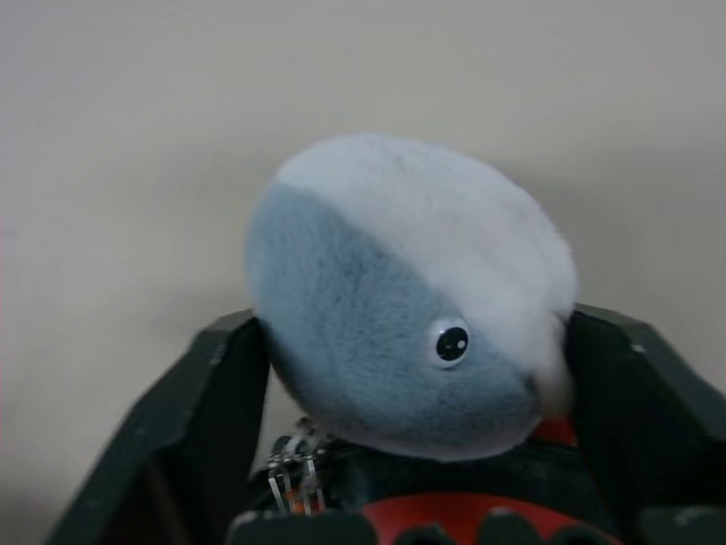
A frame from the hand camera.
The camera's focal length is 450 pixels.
Q1. Ranking pixel [387, 488] and pixel [472, 390] by distance from the camera, which comes out farther?
Options: pixel [387, 488] | pixel [472, 390]
A1. pixel [387, 488]

Q2. Is pixel [546, 258] in excess of 40 mm from the lens?
Options: Yes | No
A2. Yes

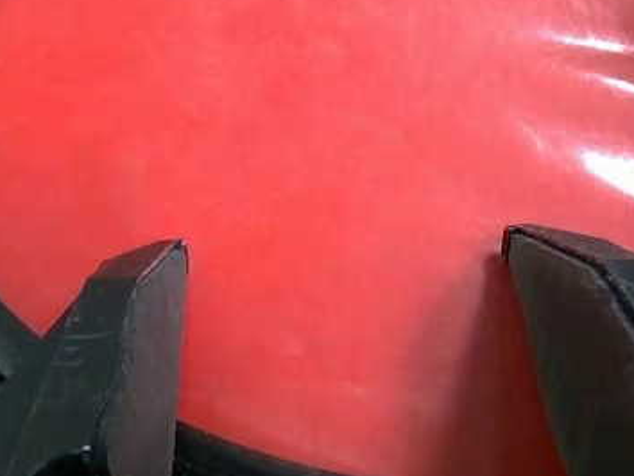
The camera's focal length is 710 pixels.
Q3. Ranking pixel [341, 183] and pixel [606, 380] by distance from the camera, which comes out farther?
Options: pixel [606, 380] | pixel [341, 183]
A3. pixel [341, 183]

Q4. Is pixel [49, 228] in excess of 49 mm from the lens?
Options: Yes | No
A4. Yes

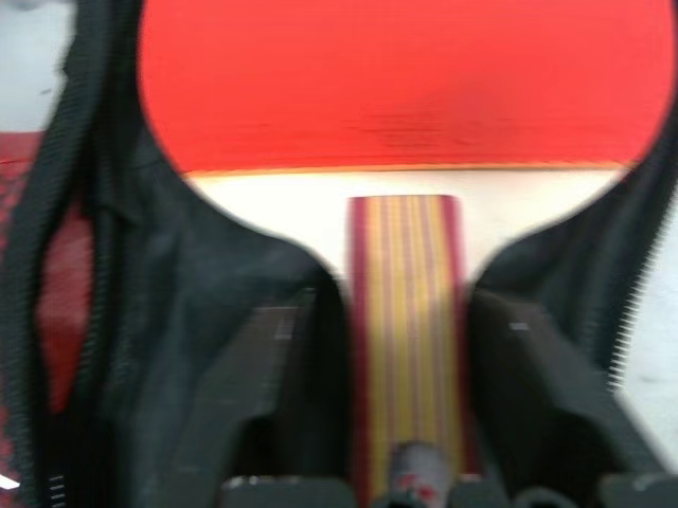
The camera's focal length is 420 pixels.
Q5. Ranking pixel [565, 342] and pixel [321, 111] by distance from the camera, which comes out farther?
Options: pixel [565, 342] | pixel [321, 111]
A5. pixel [321, 111]

Q6. Is pixel [279, 463] in excess of 40 mm from the lens?
Options: Yes | No
A6. Yes

